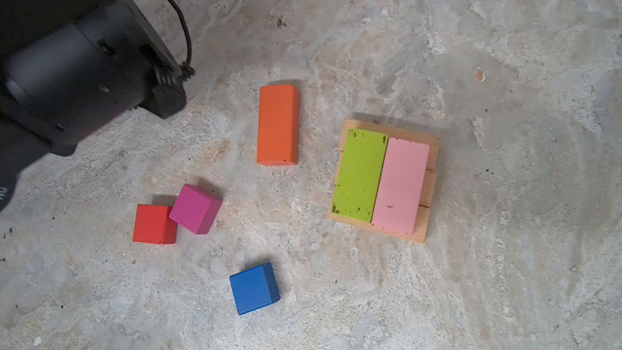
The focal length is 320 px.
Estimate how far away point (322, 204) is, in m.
0.259
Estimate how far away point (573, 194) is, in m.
0.228
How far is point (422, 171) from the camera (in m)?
0.219
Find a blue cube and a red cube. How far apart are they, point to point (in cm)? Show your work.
Blue cube: pixel (256, 292), depth ~ 24.5 cm
Red cube: pixel (155, 229), depth ~ 26.6 cm
Gap across the image ~ 10.0 cm
Depth gap = 26.6 - 24.5 = 2.1 cm
Total distance = sqrt(gap across the image**2 + depth gap**2) = sqrt(10.0**2 + 2.1**2) = 10.2 cm
